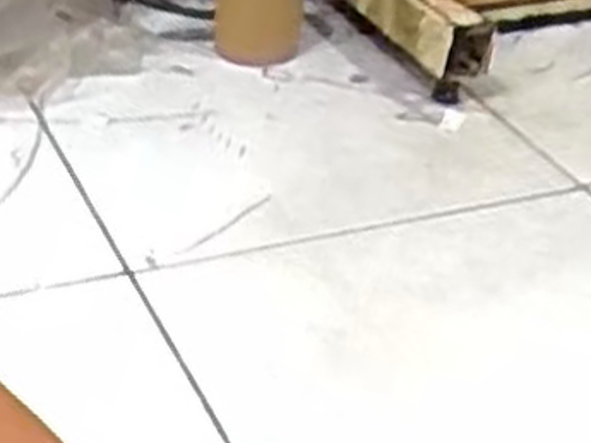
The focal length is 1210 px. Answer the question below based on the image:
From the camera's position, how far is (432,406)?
0.795 metres

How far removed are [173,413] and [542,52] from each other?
22.51 inches

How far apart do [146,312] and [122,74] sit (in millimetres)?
395

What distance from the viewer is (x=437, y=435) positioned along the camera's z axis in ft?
2.520

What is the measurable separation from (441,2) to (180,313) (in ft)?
1.352

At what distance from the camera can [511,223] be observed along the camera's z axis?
3.161 feet

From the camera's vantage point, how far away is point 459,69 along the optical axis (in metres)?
1.078

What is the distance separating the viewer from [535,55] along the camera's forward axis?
1171 mm

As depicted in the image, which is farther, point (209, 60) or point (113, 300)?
point (209, 60)

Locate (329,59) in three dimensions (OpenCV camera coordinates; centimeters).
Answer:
(3.2, -15.8, 121.1)

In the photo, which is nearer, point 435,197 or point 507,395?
point 507,395

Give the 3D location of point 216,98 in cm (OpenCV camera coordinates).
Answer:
(-7.4, -11.5, 114.6)

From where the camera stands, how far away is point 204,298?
0.860 m

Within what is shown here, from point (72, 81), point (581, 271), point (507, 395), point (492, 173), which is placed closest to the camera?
point (507, 395)

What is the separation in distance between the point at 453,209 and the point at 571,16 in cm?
30.5

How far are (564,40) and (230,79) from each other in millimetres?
311

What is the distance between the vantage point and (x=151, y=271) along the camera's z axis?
891 mm

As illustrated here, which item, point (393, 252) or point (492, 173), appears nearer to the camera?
point (393, 252)

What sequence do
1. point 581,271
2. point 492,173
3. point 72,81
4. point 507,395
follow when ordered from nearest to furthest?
point 507,395
point 581,271
point 492,173
point 72,81

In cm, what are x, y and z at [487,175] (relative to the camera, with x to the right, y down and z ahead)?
(15.9, -3.8, 104.1)

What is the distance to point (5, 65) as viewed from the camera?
1.130 meters

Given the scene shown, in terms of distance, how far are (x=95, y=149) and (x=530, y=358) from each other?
42.7 centimetres

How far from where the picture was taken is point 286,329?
0.837 meters
